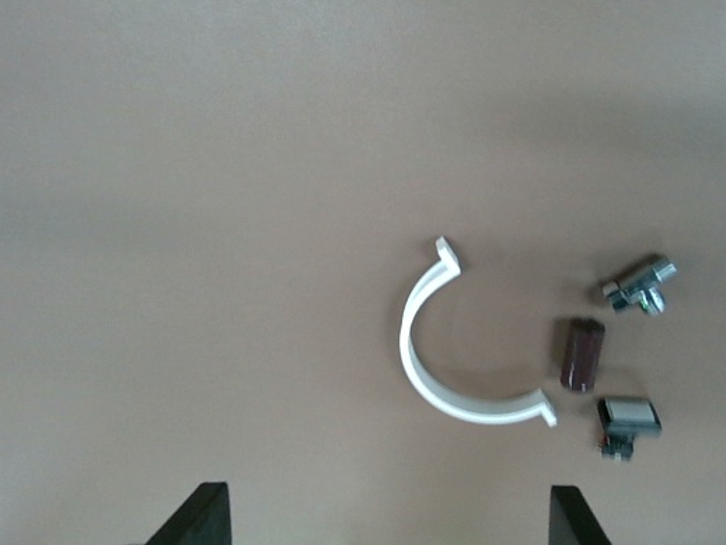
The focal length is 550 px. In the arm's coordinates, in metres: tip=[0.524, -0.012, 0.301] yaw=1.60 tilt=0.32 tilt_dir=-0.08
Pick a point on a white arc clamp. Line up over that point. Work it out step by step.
White arc clamp: at (430, 388)
Where the gripper would land: (423, 237)
Error right in the picture ≈ 0.005 m
Error up in the picture ≈ -0.139 m
Picture right, in the arm's axes = (cos(yaw), sin(yaw)) = (cos(1.60), sin(1.60)) = (-0.029, 1.000)
Picture up, in the arm's axes = (-sin(yaw), cos(yaw)) = (-1.000, -0.029)
Move = error right × picture right + error up × picture up = 0.005 × (-0.029, 1.000) + (-0.139) × (-1.000, -0.029) = (0.139, 0.009) m
New position = tip + move = (0.524, -0.012) + (0.139, 0.009) = (0.663, -0.003) m
Distance to move = √(0.139² + 0.009²) = 0.139 m
Lined up before the move (within 0.02 m)? 0.139 ≥ 0.02, so no
